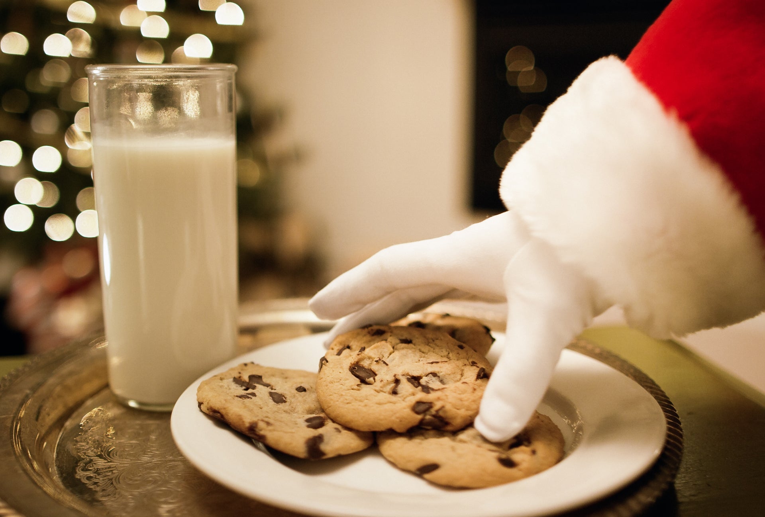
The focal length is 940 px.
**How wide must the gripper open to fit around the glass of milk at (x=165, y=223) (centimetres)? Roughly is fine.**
6 centimeters

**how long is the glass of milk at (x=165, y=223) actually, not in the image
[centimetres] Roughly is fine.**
16 centimeters

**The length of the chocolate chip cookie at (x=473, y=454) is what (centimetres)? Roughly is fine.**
7 centimeters

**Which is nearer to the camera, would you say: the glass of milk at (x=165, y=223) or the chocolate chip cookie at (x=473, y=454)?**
the chocolate chip cookie

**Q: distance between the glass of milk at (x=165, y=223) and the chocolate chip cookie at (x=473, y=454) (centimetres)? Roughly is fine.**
18 centimeters

